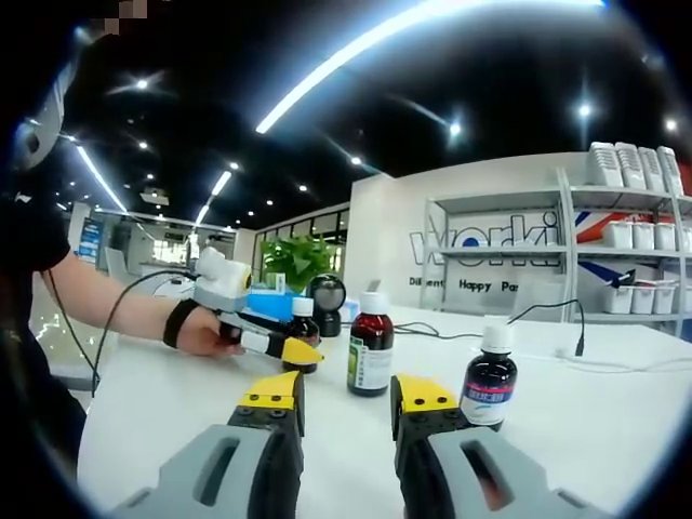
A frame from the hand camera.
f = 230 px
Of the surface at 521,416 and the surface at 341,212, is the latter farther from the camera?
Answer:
yes
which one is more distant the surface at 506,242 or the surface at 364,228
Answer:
surface at 364,228
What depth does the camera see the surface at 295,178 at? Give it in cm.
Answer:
401
